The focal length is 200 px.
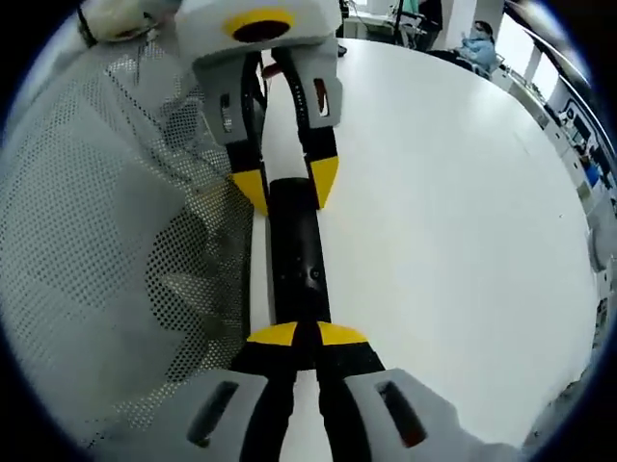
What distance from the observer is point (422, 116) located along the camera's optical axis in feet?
0.774

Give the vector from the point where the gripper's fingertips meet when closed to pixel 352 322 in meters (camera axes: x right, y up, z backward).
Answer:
(0.023, -0.014, -0.011)

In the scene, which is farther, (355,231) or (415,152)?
(415,152)

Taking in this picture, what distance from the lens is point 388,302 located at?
143mm

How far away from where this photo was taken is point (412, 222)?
0.555 ft

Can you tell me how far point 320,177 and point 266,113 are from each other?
168mm

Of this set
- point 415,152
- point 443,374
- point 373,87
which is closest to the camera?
point 443,374

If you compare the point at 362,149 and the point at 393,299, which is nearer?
the point at 393,299

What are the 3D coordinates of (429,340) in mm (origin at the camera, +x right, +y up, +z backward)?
(102, -91, -127)

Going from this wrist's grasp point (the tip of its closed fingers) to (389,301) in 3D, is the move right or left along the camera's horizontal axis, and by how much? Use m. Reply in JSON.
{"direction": "right", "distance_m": 0.054}

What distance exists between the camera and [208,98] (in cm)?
9.6

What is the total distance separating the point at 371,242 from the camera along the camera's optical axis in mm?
164

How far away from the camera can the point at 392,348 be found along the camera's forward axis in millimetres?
128

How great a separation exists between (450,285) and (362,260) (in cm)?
8.9

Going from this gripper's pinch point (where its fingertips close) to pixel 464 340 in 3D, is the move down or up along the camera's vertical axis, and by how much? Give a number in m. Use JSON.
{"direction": "down", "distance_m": 0.044}

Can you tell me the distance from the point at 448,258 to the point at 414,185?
82mm

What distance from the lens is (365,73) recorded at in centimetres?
29.7

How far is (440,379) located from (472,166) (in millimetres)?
260

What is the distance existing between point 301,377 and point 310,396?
1.8 centimetres

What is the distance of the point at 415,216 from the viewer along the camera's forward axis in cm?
17.2

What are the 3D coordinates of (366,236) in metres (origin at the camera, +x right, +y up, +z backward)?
(0.051, -0.005, -0.166)

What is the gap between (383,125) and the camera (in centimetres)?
22.4

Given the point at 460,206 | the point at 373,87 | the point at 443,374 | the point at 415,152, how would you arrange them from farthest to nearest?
the point at 373,87, the point at 415,152, the point at 460,206, the point at 443,374

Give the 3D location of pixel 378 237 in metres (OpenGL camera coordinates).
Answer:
(0.061, -0.005, -0.165)

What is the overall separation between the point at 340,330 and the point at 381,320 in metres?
0.065

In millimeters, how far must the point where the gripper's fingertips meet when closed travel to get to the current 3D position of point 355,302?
31

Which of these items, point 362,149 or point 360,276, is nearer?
point 360,276
